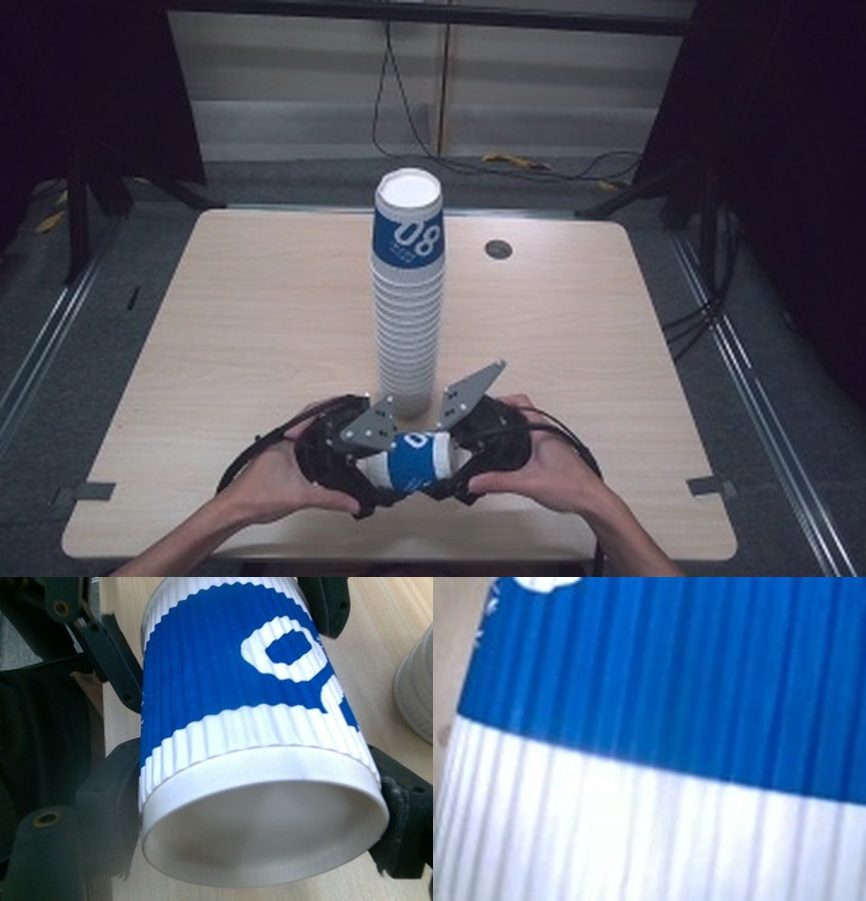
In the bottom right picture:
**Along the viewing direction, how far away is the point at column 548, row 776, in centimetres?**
5.9 centimetres.

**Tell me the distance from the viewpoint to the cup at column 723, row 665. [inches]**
2.2 inches.

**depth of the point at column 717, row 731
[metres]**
0.057 metres.

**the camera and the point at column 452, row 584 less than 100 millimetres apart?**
No.

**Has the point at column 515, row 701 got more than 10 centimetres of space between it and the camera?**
No.

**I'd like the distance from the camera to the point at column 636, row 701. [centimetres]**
5.7 centimetres.

